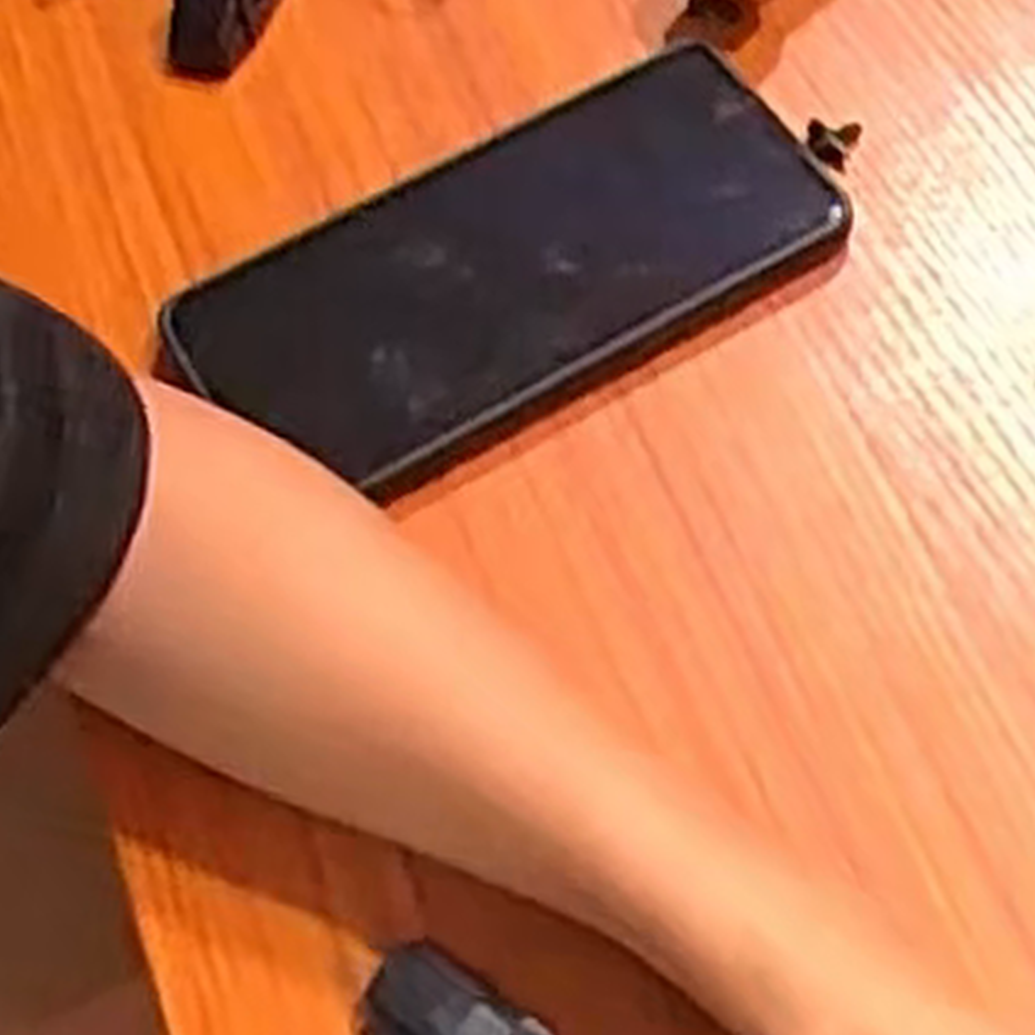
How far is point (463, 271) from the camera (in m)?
0.479
